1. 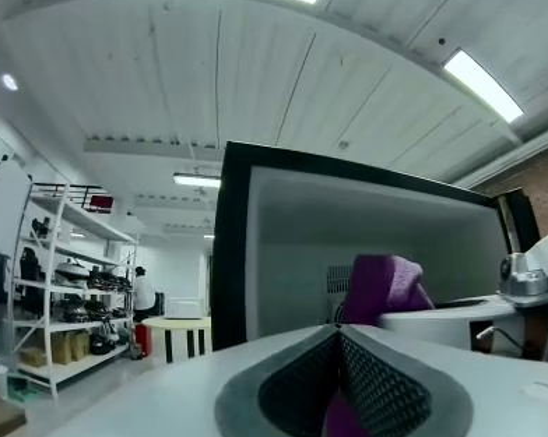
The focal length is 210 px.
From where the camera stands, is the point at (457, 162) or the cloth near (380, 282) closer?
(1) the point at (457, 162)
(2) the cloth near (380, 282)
2
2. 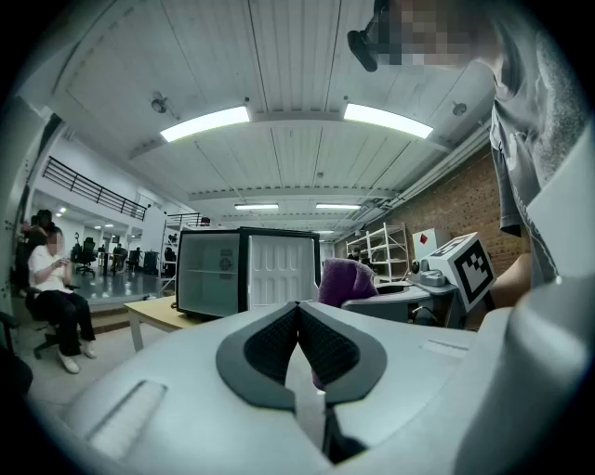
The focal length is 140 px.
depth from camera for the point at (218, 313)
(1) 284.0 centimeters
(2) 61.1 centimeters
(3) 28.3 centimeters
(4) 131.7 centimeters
2
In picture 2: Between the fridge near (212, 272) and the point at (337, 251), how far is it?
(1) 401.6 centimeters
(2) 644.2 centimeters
1
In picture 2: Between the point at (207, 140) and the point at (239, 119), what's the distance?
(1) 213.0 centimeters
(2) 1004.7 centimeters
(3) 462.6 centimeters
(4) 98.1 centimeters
4
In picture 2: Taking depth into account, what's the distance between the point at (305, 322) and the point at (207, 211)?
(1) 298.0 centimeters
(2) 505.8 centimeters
2
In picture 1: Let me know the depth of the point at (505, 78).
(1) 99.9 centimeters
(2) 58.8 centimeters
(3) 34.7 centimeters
1
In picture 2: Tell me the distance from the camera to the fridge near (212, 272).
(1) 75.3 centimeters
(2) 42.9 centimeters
1
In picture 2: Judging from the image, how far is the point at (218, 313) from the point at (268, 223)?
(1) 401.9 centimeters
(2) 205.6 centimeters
1
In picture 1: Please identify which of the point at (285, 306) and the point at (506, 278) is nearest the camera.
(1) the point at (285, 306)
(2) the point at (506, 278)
2
